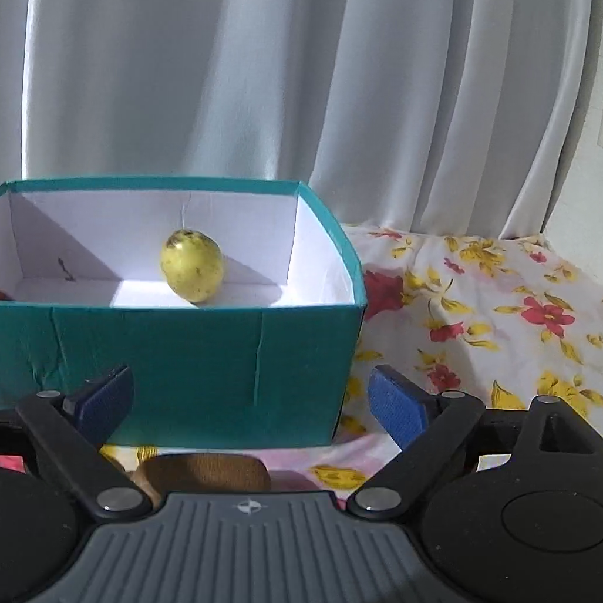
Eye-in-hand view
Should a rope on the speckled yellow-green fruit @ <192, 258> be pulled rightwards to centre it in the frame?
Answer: yes
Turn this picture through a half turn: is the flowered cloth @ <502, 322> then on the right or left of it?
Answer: left
